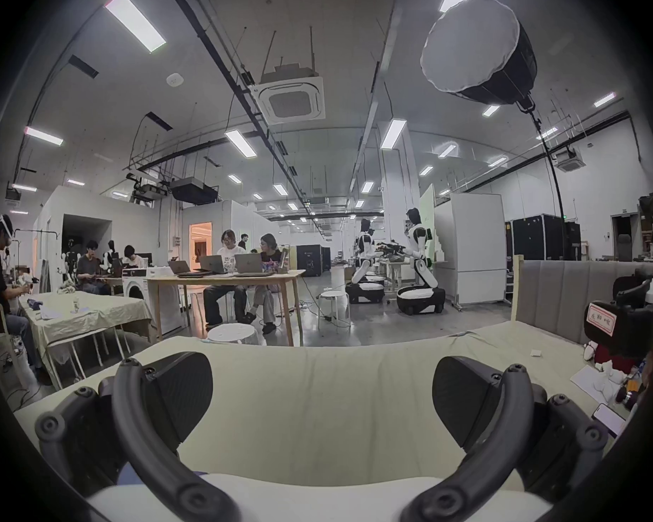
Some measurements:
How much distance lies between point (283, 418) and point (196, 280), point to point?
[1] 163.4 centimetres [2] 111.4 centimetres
[1]
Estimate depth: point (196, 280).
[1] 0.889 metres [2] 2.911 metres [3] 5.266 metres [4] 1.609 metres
[4]
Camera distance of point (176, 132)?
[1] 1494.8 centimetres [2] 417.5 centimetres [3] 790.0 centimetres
[2]
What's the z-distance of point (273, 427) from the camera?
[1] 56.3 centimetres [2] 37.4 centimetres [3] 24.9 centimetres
[2]
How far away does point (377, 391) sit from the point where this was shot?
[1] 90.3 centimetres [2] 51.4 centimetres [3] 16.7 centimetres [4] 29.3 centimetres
[2]
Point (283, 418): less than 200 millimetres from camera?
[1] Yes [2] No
[2]
